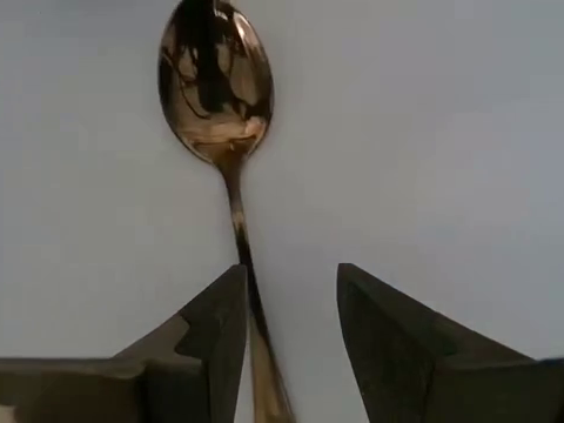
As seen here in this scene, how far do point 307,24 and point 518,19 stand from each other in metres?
0.07

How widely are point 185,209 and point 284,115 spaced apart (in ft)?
0.14

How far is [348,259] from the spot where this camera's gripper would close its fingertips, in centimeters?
2.3

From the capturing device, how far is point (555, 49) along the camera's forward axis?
12.7 cm

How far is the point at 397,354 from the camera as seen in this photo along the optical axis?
0.231ft

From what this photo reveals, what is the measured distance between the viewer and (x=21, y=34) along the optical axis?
0.11 meters

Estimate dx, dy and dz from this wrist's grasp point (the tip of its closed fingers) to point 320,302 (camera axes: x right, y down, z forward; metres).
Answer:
(0.011, 0.008, 0.010)

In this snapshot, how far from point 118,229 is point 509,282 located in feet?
0.41

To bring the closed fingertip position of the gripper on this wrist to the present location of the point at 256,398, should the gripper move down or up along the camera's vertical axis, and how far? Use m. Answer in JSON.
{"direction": "down", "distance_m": 0.039}

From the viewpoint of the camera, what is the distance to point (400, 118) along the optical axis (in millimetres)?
122

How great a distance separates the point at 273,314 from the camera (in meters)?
0.12

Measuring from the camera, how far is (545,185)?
0.419ft

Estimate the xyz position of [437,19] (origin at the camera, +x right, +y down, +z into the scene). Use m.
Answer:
(0.048, -0.060, 0.122)

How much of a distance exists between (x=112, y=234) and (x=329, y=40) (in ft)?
0.29

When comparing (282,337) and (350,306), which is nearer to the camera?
(350,306)

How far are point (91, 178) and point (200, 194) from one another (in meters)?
0.03

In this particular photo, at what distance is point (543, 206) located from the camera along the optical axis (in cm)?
12.8

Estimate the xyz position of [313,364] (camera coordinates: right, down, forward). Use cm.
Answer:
(0.9, 4.8, 12.0)

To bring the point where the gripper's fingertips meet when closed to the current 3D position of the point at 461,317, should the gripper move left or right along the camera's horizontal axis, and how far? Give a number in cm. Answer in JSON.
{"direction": "right", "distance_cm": 5.6}

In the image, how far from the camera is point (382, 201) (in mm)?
122

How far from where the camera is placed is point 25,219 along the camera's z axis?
0.11 m

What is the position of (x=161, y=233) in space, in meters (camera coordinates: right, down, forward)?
(-0.037, 0.007, 0.113)

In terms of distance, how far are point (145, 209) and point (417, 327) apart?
0.08 m

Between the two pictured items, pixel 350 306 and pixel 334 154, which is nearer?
pixel 350 306
